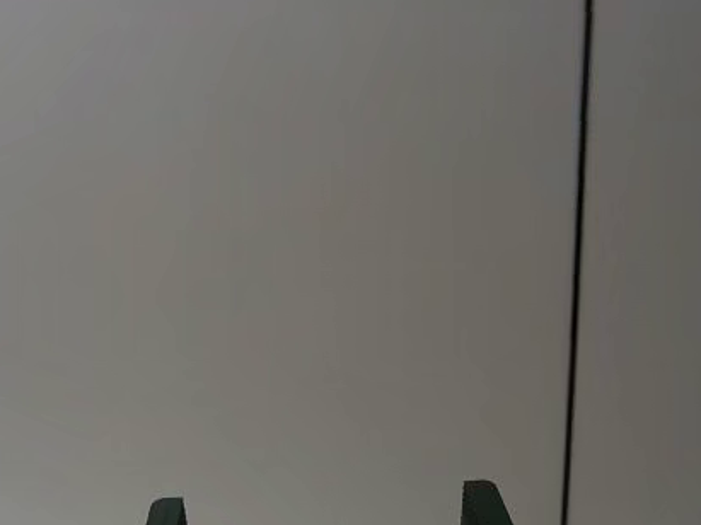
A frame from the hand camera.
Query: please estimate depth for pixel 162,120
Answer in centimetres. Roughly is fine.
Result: Depth: 43 centimetres.
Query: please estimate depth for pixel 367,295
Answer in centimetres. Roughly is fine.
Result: Depth: 43 centimetres.
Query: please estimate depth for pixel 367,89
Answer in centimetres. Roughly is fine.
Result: Depth: 39 centimetres.
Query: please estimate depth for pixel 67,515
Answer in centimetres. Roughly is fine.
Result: Depth: 54 centimetres.
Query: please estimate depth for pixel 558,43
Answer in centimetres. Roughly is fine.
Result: Depth: 37 centimetres.
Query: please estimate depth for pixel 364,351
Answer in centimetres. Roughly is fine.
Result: Depth: 44 centimetres.
